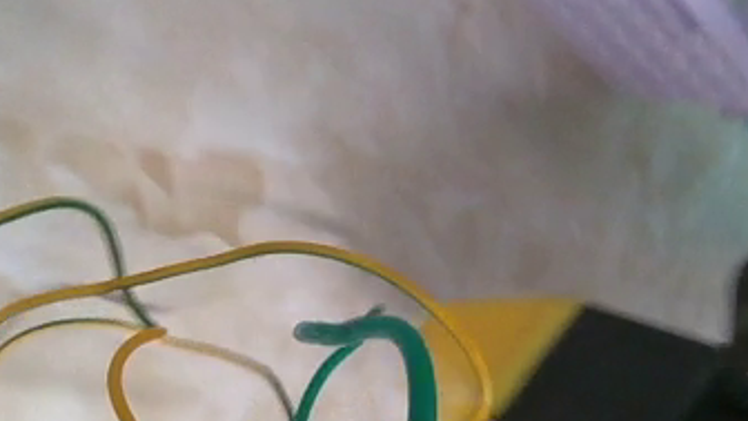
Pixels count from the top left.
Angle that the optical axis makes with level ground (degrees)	47
